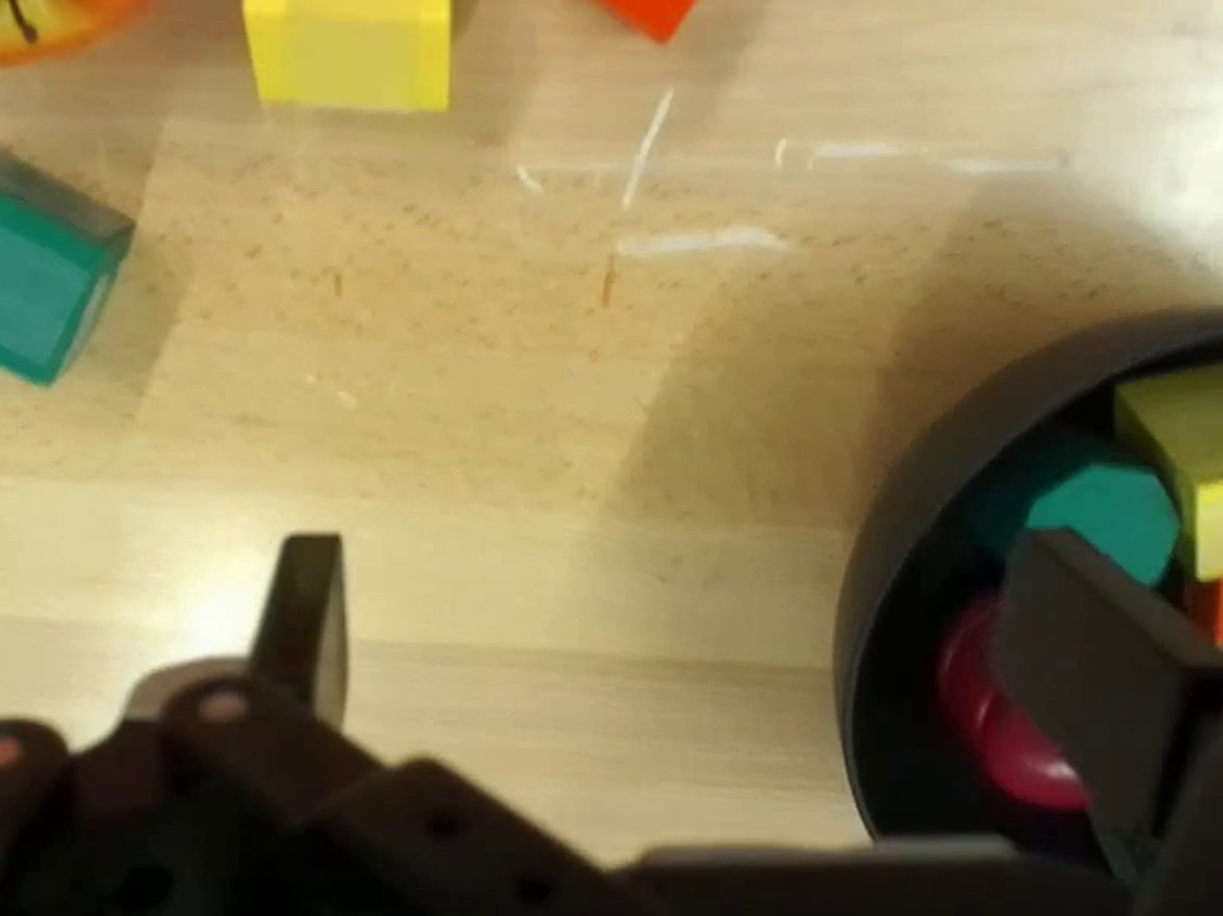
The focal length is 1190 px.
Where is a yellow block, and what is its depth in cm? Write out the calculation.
Position in the image: (345, 2)
Edges: (247, 27), (450, 27)
Apparent size = 450 − 247 = 203 px
True size ≈ 4.0 cm
Distance = focal length × true size / apparent size = 1190 × 4.0 / 203 = 23.4 cm
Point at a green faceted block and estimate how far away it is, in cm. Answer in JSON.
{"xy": [1066, 481], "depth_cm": 27.7}
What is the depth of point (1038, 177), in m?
0.287
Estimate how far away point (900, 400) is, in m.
0.310
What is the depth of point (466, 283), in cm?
29.4
